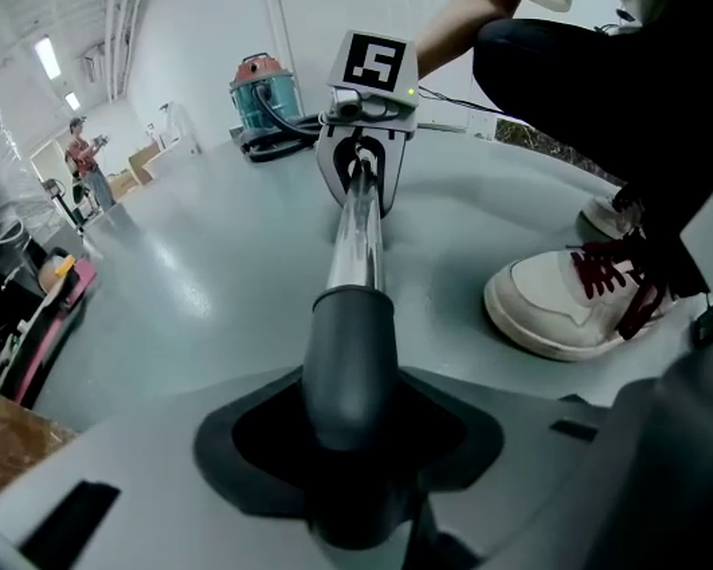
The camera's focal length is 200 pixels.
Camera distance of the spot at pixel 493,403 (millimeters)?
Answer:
145 millimeters
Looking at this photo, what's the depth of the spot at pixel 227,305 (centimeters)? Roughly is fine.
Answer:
23 centimeters
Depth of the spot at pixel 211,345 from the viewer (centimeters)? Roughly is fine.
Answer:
20 centimeters
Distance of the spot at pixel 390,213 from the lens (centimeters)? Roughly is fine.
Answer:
33 centimeters
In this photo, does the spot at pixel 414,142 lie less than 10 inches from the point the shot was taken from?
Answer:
nope
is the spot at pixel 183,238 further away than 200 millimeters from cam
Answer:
yep
